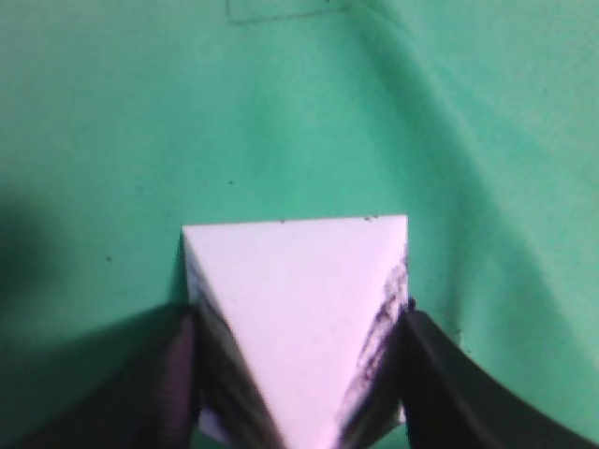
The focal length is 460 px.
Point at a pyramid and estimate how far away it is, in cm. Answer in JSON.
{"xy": [300, 298], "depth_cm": 10.4}
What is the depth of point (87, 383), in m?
0.131
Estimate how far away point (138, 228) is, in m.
0.127
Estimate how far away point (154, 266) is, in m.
0.128
